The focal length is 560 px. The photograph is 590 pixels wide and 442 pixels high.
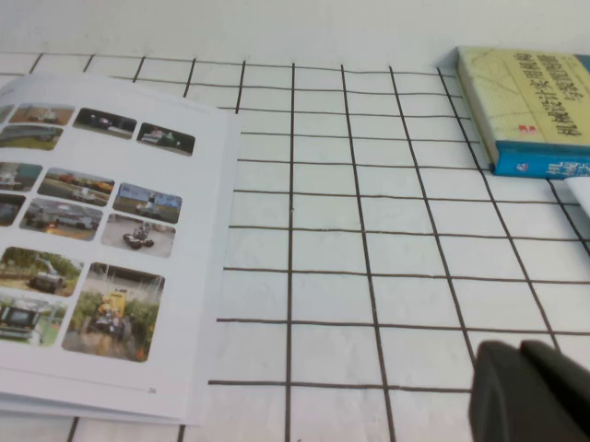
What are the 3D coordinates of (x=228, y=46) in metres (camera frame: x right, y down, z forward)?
(-0.063, -0.184, 0.552)

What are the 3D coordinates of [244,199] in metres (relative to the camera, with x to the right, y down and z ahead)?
(-0.035, -0.025, 0.402)

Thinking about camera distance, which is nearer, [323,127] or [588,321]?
[588,321]

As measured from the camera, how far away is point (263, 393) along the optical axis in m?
0.285

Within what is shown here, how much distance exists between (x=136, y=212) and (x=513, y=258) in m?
0.248

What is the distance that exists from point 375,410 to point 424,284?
0.322 ft

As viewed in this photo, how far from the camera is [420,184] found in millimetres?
430

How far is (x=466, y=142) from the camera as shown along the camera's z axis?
0.478 m

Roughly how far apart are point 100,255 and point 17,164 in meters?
0.096

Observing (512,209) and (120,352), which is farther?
(512,209)

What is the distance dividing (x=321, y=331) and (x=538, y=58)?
39.8cm

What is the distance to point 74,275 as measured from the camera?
0.300m

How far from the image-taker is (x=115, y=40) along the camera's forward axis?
0.547m

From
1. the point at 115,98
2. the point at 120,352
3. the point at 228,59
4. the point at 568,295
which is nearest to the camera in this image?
the point at 120,352

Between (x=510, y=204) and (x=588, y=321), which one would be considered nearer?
(x=588, y=321)

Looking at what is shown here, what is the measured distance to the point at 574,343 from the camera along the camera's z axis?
325 millimetres

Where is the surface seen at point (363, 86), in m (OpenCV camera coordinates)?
(0.069, -0.143, 0.545)

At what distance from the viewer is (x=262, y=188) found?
1.356 feet

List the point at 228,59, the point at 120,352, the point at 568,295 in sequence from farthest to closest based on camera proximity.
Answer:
the point at 228,59 > the point at 568,295 > the point at 120,352

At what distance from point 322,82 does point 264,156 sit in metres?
0.141

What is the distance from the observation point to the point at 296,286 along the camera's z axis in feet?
1.119

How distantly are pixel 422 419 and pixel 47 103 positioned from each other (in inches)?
13.32

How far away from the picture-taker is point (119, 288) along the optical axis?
0.307m
